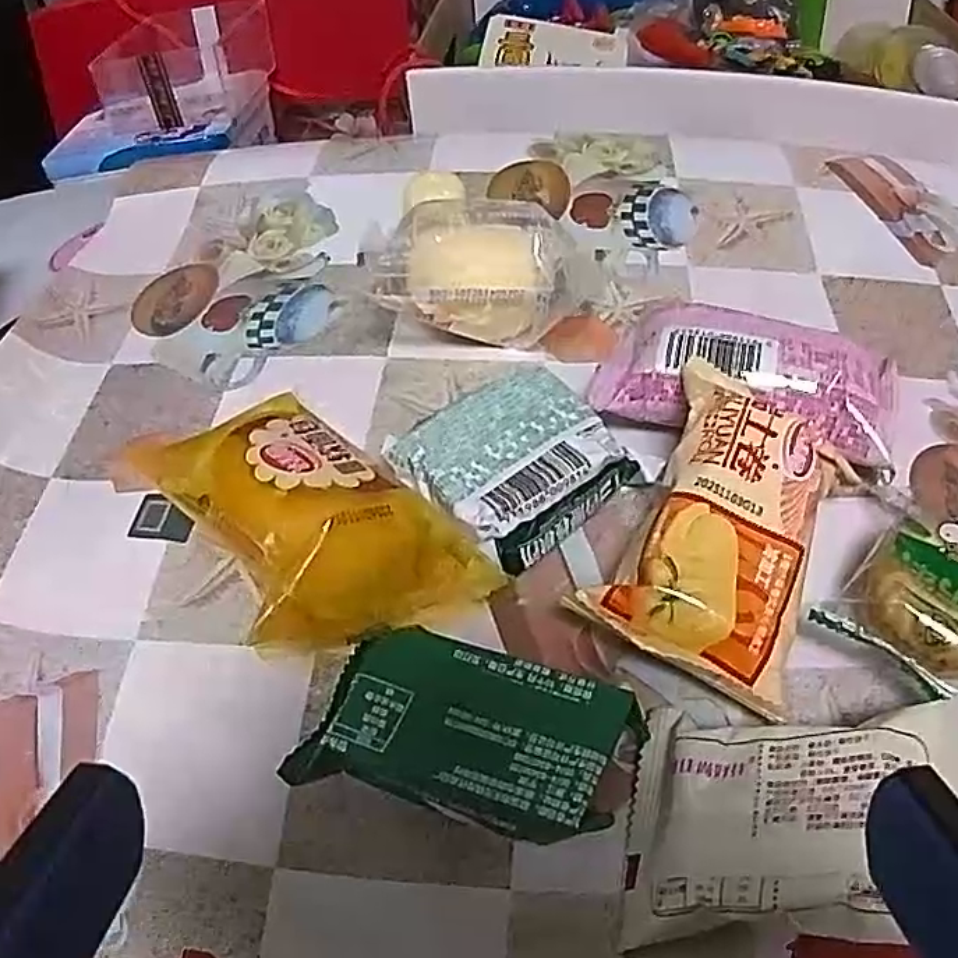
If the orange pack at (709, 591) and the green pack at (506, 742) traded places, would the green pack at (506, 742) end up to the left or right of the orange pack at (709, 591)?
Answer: right
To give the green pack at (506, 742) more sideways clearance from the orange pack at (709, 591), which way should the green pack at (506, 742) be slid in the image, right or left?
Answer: left
